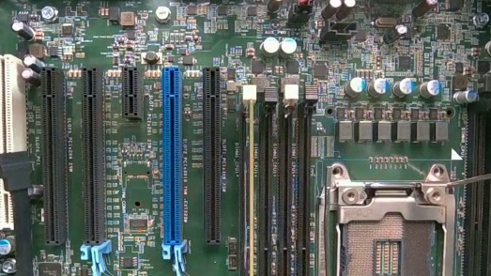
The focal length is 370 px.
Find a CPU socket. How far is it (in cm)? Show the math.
Location: (387, 233)
Edge pixels: (317, 255), (453, 255)
Size in pixels = 453 - 317 = 136 px
Actual size ~ 7.7 cm
Distance from the camera = focal length * actual size / size in pixels = 370 * 7.7 / 136 = 20.9 cm
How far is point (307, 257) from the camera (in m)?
0.20
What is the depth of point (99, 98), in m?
0.19
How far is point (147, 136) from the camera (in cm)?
19.8
